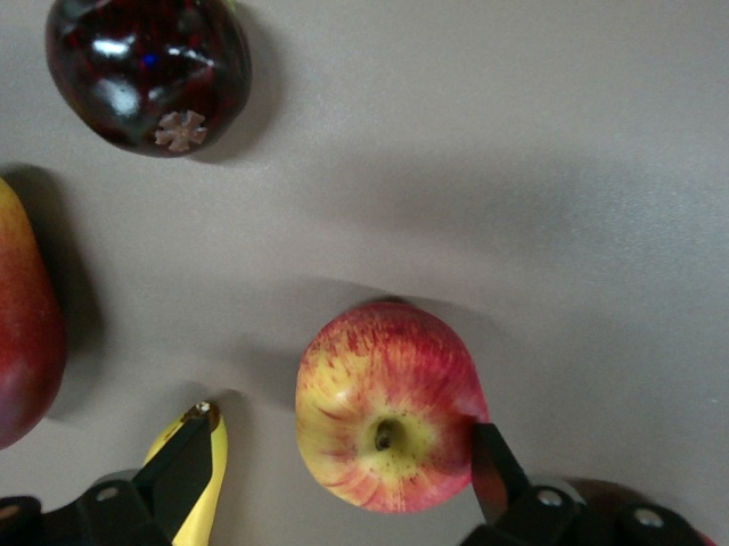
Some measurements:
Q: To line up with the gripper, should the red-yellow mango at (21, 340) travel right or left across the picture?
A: right
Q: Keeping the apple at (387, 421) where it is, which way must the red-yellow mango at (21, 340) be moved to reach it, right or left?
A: right
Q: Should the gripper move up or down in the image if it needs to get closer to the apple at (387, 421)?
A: up
